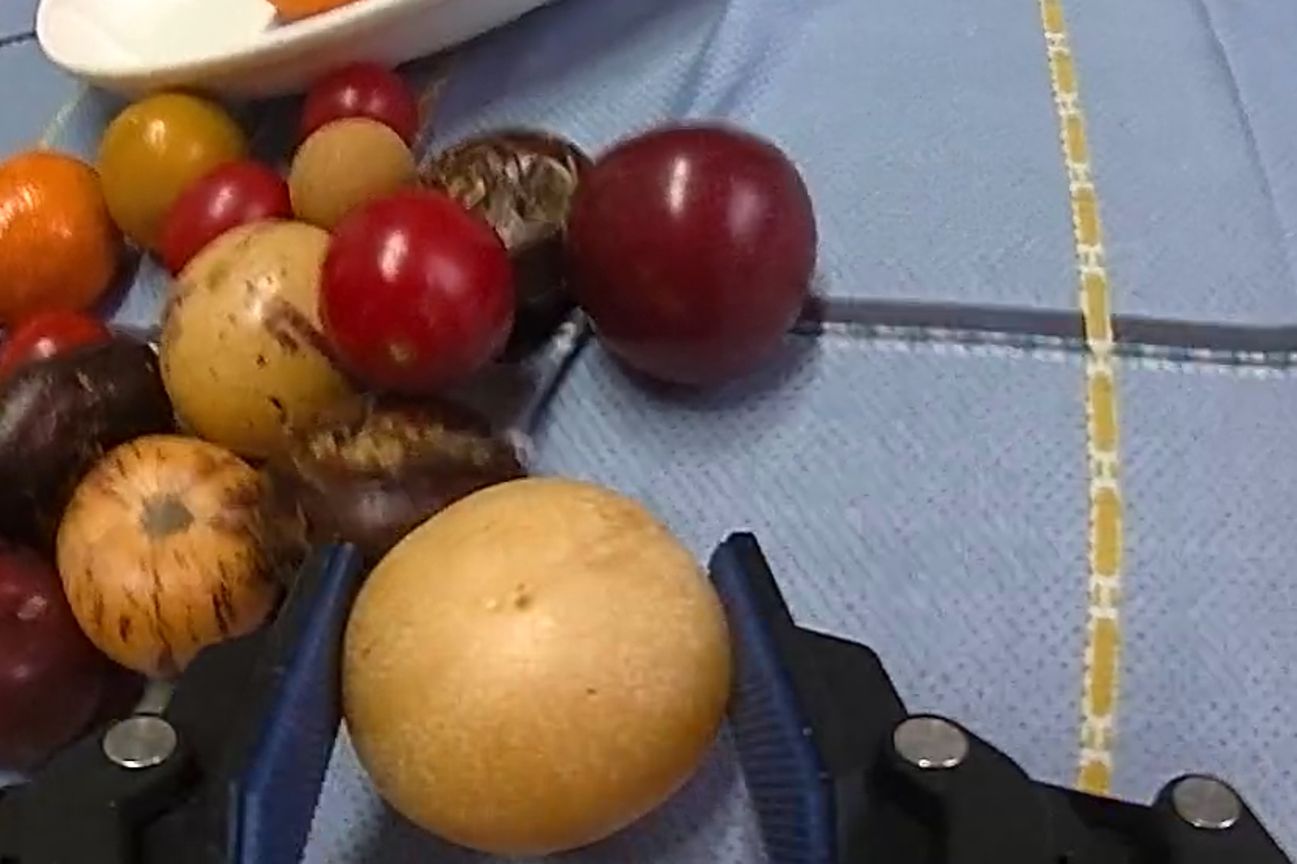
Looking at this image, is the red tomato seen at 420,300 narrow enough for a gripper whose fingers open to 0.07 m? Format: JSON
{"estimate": true}
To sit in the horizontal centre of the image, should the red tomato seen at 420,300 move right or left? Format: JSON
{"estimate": "right"}
